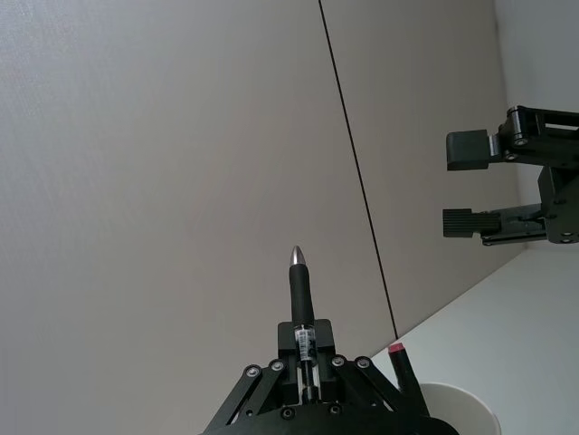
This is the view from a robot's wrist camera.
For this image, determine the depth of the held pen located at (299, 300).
170mm
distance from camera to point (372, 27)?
522mm
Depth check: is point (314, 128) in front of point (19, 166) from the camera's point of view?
no
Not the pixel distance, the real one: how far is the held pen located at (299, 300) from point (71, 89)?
311mm
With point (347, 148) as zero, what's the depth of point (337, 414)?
-396mm
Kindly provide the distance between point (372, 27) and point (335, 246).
326mm
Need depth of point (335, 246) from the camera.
493mm
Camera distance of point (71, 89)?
333mm
